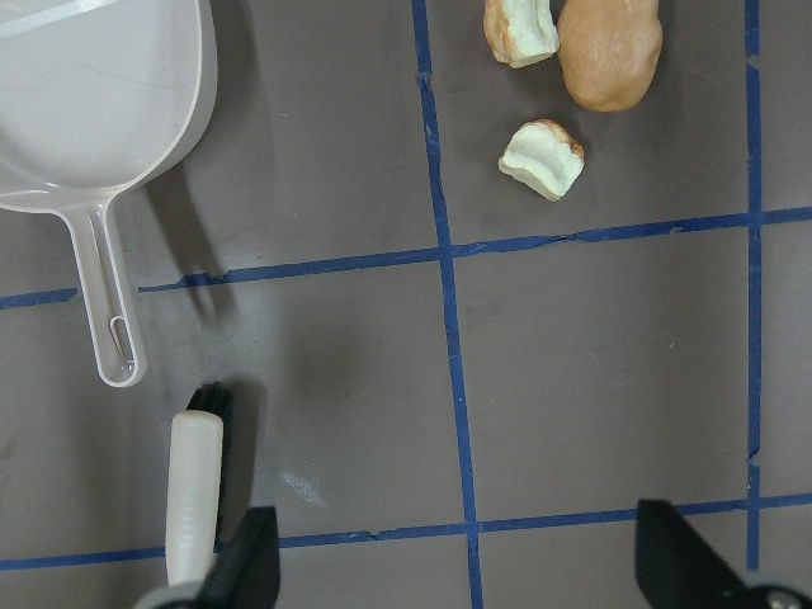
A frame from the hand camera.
How wide is the brush handle seen at (196, 453) from the gripper's point of view (centimeters)? Just the number.
Answer: 3.8
For this image, determine the depth of the brush handle seen at (196, 453). (in centimeters) Just the number.
Answer: 44.1
